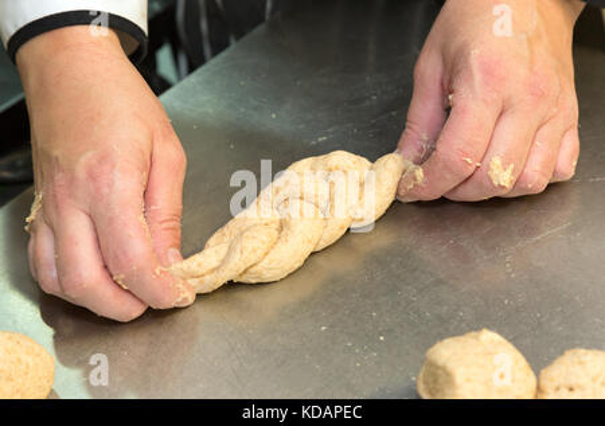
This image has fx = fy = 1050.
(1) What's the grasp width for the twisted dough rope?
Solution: 50 millimeters.
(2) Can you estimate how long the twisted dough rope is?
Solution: 155 millimeters.
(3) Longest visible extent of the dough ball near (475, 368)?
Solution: 56 millimeters.
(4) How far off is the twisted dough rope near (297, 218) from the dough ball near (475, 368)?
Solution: 167 millimeters.
